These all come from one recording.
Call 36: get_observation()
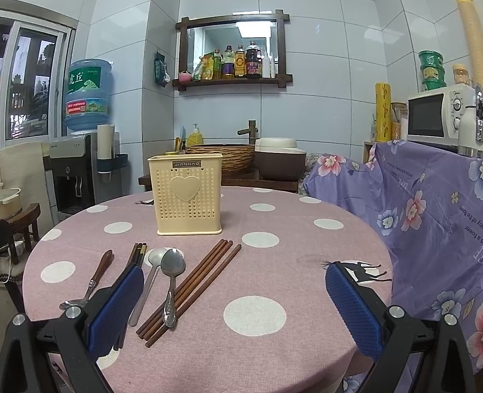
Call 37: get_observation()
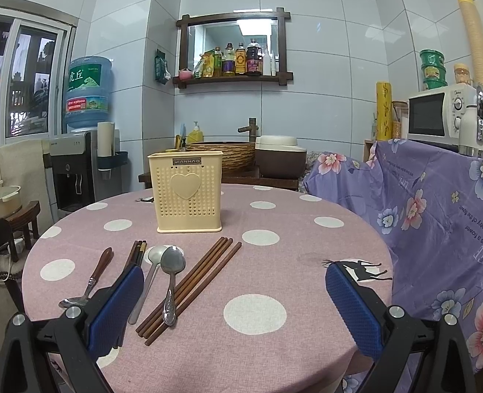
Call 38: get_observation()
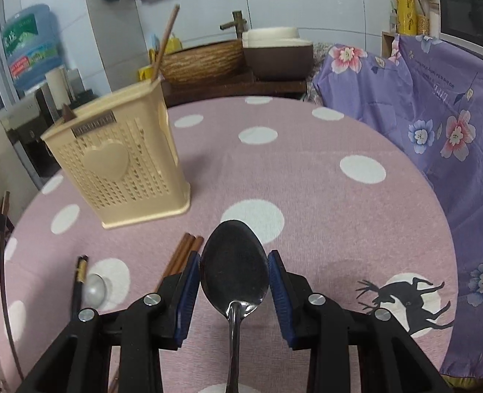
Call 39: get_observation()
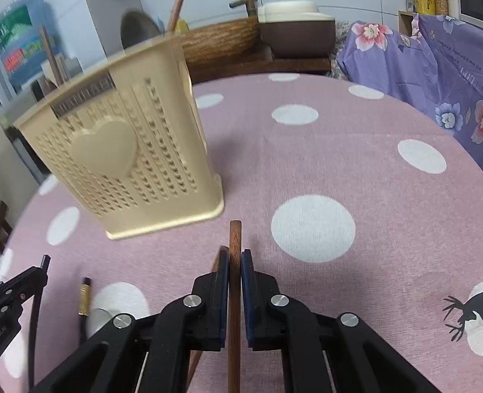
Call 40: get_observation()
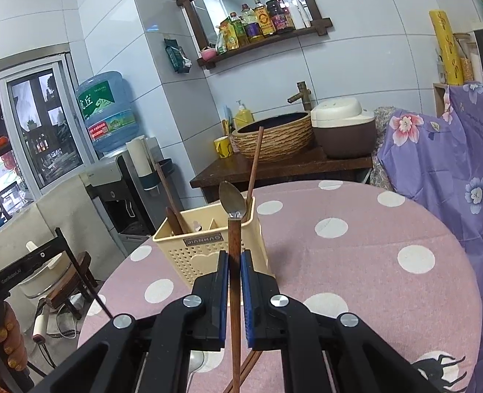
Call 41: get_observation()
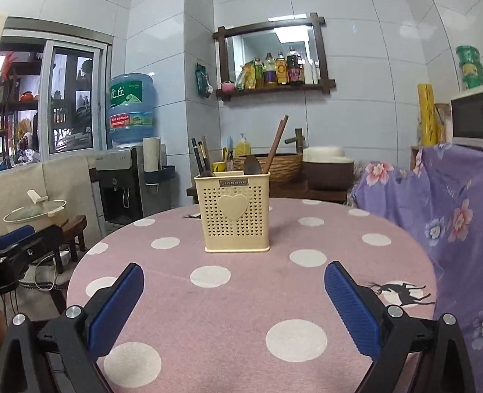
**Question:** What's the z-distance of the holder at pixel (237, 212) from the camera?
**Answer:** 0.427m

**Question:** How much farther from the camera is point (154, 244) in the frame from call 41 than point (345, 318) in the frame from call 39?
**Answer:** 0.433m

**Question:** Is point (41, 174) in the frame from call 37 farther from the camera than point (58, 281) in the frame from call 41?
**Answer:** Yes

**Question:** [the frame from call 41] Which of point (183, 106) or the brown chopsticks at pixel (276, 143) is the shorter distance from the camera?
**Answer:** The brown chopsticks at pixel (276, 143)

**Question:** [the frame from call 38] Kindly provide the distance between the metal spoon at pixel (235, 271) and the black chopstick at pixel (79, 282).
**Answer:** 0.216m

